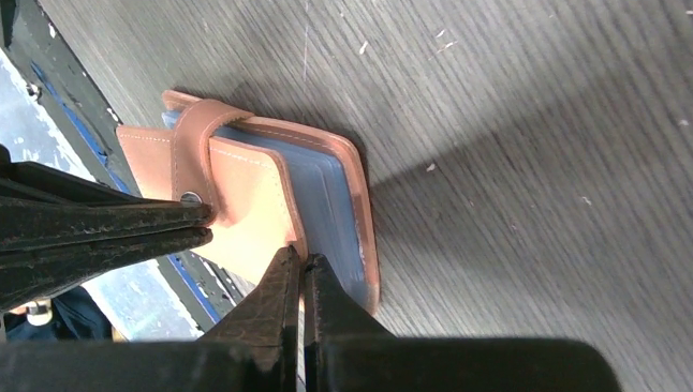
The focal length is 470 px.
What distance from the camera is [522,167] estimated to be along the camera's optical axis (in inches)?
4.11

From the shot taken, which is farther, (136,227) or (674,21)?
(136,227)

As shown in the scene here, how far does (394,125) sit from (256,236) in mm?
58

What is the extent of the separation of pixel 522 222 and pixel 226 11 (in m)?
0.105

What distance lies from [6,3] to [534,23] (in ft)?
0.969

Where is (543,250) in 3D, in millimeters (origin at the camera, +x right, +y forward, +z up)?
(46, 112, -13)

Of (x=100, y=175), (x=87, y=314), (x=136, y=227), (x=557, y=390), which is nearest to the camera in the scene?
(x=557, y=390)

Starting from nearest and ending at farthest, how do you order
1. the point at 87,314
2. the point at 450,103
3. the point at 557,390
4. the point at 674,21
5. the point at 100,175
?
1. the point at 557,390
2. the point at 674,21
3. the point at 450,103
4. the point at 100,175
5. the point at 87,314

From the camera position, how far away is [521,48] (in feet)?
0.299

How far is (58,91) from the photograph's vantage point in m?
0.285

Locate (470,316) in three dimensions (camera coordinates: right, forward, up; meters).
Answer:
(0.037, 0.142, -0.037)

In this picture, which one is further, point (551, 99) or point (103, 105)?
point (103, 105)

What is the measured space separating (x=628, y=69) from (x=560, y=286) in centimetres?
5.5

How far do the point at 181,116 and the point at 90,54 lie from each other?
4.59 inches

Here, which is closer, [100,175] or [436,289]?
[436,289]

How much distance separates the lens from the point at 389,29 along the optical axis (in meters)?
0.108

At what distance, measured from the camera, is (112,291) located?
1.763ft

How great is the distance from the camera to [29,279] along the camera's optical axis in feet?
0.402

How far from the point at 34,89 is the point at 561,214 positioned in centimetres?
34.2

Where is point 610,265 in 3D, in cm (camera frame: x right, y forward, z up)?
(5.7, 10.3, -1.5)

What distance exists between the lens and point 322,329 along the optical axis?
0.082 m

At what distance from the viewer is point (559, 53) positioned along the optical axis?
0.287 ft

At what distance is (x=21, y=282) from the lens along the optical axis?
121mm
